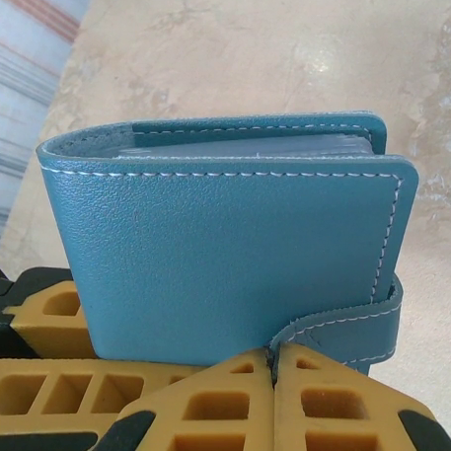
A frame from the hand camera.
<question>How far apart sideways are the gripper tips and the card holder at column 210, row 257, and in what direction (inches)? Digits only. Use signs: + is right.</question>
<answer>-0.6</answer>
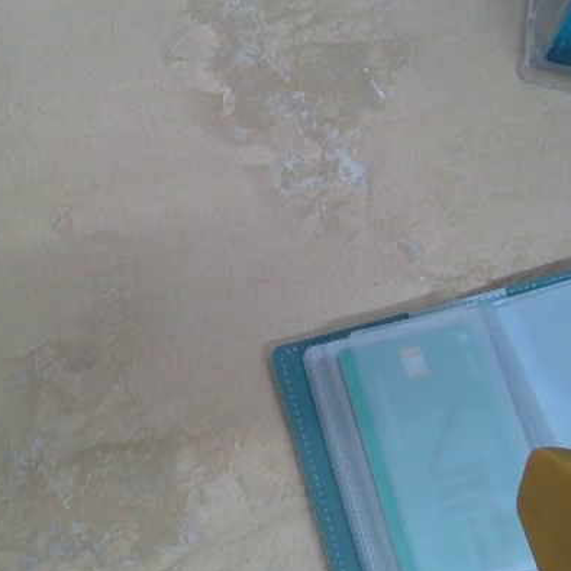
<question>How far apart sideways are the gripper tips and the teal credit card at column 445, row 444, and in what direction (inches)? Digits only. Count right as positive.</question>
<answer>3.0</answer>
